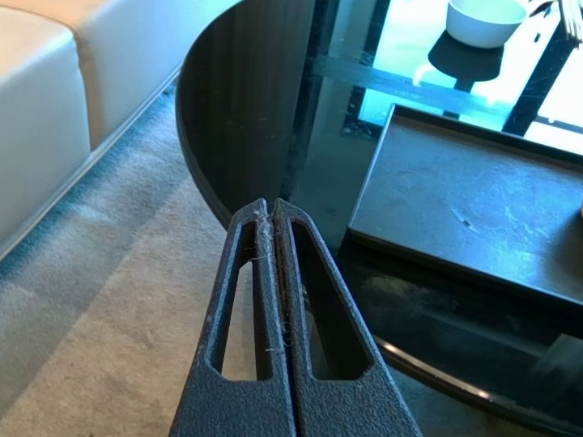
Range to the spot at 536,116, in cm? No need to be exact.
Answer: Around 75 cm.
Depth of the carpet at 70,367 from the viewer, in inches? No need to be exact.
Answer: Around 33 in.
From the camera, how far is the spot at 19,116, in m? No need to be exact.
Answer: Around 0.77 m.
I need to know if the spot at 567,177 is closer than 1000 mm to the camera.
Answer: Yes.
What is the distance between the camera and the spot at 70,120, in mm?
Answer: Around 925 mm.
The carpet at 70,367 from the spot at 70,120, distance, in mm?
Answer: Around 439 mm.
